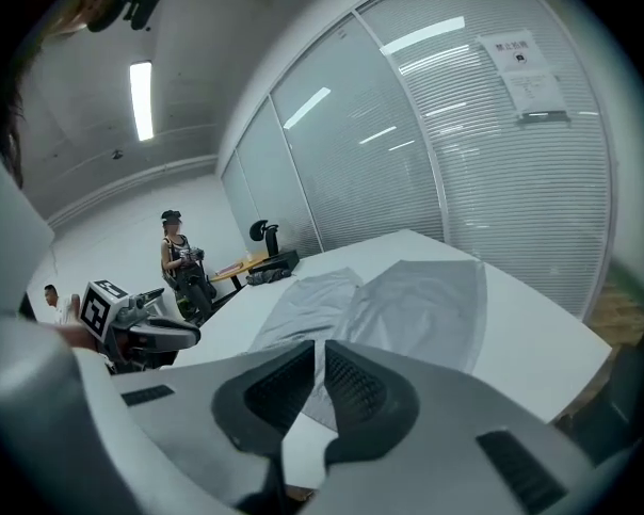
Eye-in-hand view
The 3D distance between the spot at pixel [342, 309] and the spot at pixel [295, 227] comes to 145.2 centimeters.
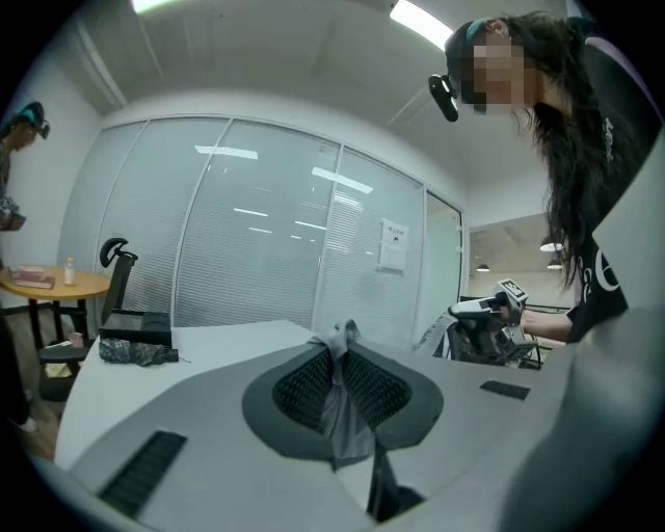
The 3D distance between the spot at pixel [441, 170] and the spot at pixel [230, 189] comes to 261.6 centimeters.
